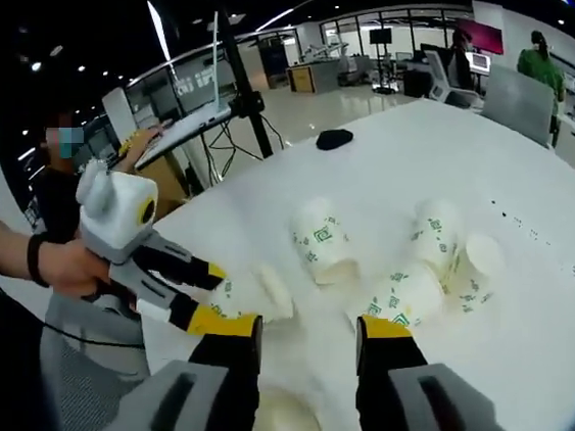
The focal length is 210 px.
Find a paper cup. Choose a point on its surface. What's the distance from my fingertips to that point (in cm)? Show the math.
Where the fingertips would meet: pixel (326, 298), depth ≈ 12.8 cm
Paper cup: pixel (321, 241), depth ≈ 24.2 cm
Ahead = object depth - fingertip depth = 24.2 - 12.8 = 11.4 cm
Right of the fingertips ≈ 0.3 cm
Down from the fingertips ≈ -2.1 cm
Total distance = sqrt(ahead^2 + right^2 + down^2) = sqrt(11.4^2 + 0.3^2 + (-2.1)^2) = 11.6 cm
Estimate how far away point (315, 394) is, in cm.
15.5
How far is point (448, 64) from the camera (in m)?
1.226
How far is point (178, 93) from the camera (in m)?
4.455
